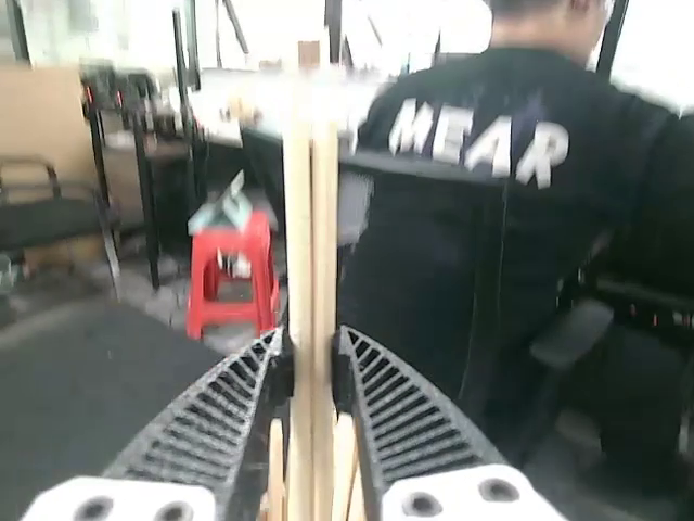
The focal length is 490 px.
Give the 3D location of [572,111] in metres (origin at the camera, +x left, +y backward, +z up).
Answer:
(-0.255, -0.545, 0.156)

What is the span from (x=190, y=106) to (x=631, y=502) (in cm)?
148.3

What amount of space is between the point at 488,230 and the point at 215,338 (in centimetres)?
93.1

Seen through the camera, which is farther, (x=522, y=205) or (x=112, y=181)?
(x=112, y=181)

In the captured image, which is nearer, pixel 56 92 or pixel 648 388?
pixel 648 388

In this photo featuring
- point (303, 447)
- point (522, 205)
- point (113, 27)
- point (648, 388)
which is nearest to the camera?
point (303, 447)

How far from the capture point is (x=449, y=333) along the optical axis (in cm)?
67.1

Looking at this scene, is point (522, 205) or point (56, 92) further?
point (56, 92)

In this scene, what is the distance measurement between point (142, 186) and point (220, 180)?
229 millimetres

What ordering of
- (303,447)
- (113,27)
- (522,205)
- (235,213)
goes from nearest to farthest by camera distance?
(303,447) → (522,205) → (235,213) → (113,27)

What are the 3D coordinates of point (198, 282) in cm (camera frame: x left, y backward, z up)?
(36.5, -126.8, -7.6)

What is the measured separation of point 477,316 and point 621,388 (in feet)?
1.80

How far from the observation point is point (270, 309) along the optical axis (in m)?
1.32

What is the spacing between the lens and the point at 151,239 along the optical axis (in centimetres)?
147.5

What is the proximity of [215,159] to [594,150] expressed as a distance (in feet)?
3.92

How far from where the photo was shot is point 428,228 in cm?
61.2

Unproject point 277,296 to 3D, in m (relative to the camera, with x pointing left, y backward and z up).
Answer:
(0.177, -1.364, -0.122)

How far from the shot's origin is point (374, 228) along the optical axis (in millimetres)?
650

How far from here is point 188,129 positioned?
1.47m

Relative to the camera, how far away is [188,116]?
4.812ft

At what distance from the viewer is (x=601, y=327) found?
2.486 ft

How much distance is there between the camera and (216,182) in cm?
155.4

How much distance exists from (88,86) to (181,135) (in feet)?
0.92
